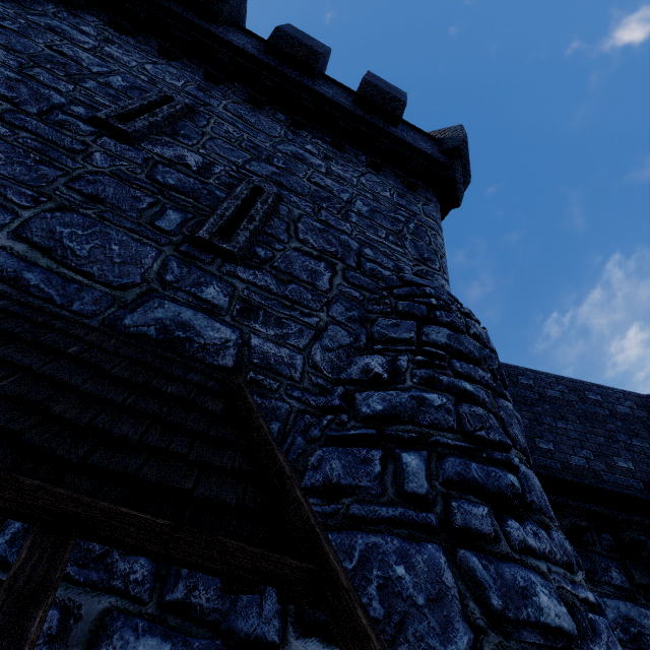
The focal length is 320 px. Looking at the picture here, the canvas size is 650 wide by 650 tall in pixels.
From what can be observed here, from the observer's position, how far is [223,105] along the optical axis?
659 centimetres

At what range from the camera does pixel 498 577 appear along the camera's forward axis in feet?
6.88

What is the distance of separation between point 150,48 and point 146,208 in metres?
5.49

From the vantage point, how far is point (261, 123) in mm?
6773

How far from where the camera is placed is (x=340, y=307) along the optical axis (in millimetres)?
4285

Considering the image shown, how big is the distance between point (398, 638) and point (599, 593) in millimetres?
5768

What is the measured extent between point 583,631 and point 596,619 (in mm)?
339

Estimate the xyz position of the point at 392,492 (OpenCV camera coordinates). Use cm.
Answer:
(50, 125, 243)

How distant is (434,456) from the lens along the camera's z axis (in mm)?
2760

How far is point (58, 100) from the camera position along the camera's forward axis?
458 cm

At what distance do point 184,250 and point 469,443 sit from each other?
368 cm

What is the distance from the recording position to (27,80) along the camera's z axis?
4.57m

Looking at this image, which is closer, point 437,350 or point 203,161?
point 437,350

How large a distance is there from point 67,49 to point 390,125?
6.97m

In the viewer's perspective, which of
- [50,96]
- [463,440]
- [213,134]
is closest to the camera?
[463,440]

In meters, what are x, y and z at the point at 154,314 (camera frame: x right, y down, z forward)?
(-1.65, -0.10, 3.16)

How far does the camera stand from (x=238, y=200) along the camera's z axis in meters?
4.62

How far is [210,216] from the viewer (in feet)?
13.9

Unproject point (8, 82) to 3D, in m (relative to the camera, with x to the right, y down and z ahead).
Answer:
(-4.26, -3.26, 4.38)

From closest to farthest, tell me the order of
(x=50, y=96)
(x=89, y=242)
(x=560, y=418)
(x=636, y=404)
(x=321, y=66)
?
1. (x=89, y=242)
2. (x=50, y=96)
3. (x=560, y=418)
4. (x=636, y=404)
5. (x=321, y=66)

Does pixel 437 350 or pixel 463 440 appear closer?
pixel 463 440

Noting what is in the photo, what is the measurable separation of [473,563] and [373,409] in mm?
1310

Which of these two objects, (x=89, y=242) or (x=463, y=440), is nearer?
(x=463, y=440)
